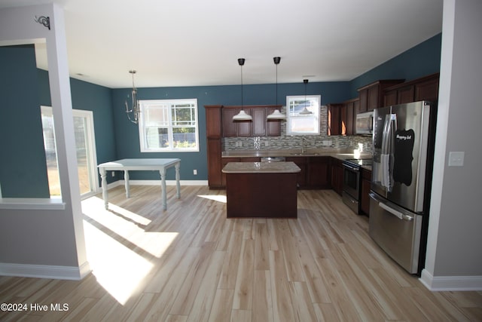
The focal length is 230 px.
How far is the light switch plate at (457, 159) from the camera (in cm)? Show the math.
Endpoints: (448, 159), (464, 159)
Real size ~ 13.6 cm
Size in the image = 464 - 448 = 16 px
Distance from the camera = focal length * real size / size in the image = 230 * 13.6 / 16 = 195.5 cm
